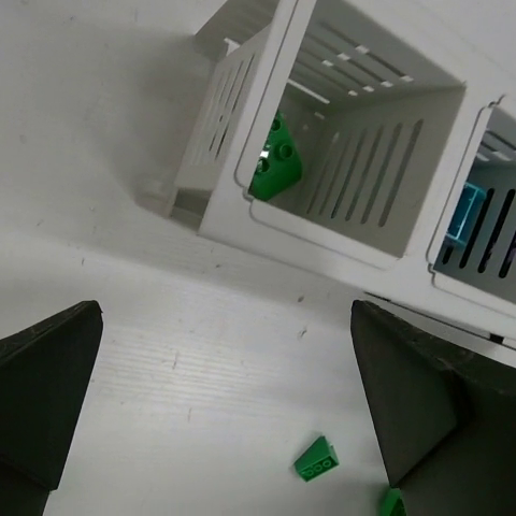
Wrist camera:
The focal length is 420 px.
Where is the green brick at [318, 459] left-right relative to the gripper fingers, and how far in cm? Count right as positive.
=> 7
How far does the hand need to go straight ahead to be even with the white two-compartment bin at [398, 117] in cm?
=> 10
Which way is the white two-compartment bin from the gripper, left or right?
=> right
